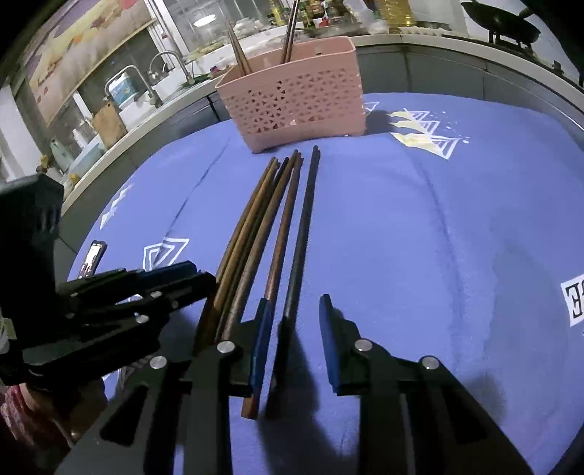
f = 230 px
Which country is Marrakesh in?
Morocco
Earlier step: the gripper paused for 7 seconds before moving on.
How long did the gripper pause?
The gripper paused for 7 seconds.
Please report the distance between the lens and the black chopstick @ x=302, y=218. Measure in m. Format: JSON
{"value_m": 0.177}
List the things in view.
In view are chopsticks, a basket, a covered table, black gripper parts, a wok, a phone and a kitchen counter with a faucet.
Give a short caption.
A robot gripper reaches over chopsticks lying on a table in a kitchen.
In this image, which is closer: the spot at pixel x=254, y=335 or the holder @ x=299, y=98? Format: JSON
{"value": "spot at pixel x=254, y=335"}
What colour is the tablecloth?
Blue
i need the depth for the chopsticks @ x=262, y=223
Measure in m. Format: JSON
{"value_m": 0.183}
